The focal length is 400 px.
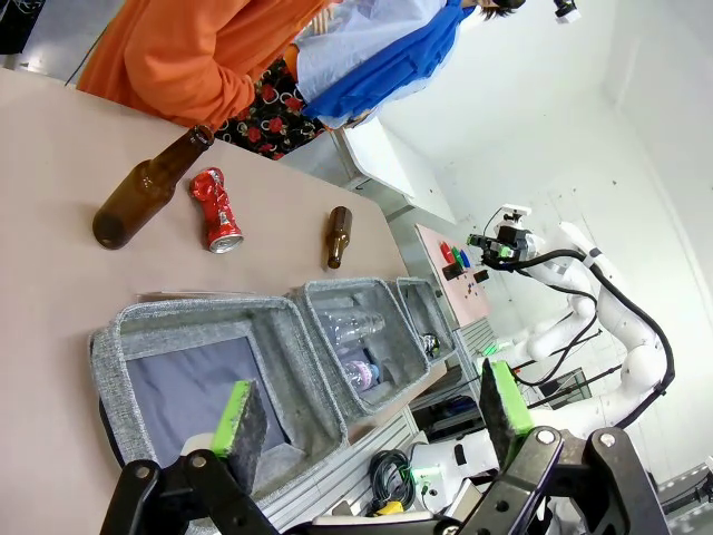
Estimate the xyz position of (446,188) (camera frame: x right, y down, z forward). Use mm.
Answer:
(894, -844, 3917)

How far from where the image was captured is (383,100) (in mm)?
1261

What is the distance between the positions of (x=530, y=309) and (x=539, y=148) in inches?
60.14

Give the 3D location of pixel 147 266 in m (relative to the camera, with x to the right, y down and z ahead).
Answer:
(-0.259, -0.008, 0.457)

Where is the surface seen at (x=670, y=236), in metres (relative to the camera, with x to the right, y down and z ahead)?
(2.715, -0.317, 2.753)

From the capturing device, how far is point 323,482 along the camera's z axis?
0.738 meters

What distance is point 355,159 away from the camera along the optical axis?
1379 mm

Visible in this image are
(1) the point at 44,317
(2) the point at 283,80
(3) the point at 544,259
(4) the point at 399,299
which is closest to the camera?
(1) the point at 44,317

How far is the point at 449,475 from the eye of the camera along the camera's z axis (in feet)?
3.124

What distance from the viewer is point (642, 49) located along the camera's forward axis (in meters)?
2.348

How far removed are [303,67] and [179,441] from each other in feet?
3.494

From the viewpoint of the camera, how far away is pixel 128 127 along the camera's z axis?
1.667ft

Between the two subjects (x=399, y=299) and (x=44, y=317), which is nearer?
(x=44, y=317)

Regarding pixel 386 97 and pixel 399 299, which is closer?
pixel 399 299

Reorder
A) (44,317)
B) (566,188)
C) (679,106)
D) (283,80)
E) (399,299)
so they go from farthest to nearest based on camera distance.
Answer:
(566,188) > (679,106) > (283,80) > (399,299) > (44,317)

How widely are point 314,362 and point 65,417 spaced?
1.081 feet

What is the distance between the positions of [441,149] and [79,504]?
12.241 feet

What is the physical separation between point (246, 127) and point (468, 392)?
5.456ft

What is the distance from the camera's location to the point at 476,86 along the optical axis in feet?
9.442

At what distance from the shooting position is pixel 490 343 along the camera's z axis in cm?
268.1

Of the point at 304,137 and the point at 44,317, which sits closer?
the point at 44,317

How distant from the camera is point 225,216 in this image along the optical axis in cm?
55.9

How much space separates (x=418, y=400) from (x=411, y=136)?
86.68 inches
